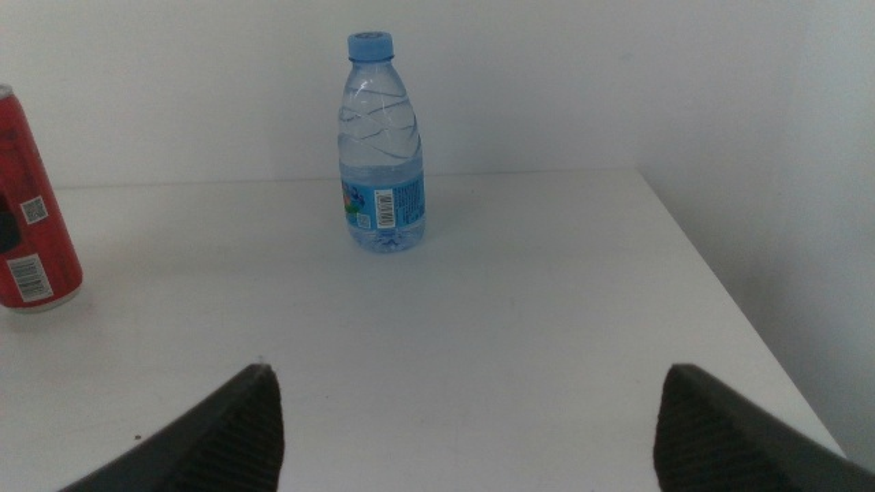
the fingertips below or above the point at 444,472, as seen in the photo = above
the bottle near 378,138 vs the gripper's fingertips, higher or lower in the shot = higher
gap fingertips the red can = 420 mm
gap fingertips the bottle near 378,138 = 363 mm
